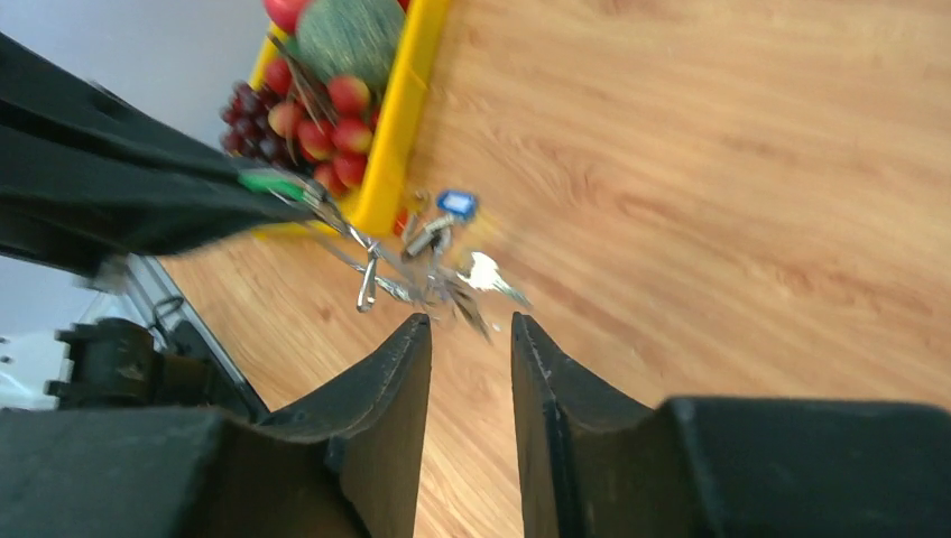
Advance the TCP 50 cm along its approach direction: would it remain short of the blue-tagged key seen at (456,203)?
No.
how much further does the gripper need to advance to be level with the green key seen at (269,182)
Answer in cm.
Something like 6.6 cm.
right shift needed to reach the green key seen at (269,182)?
No.
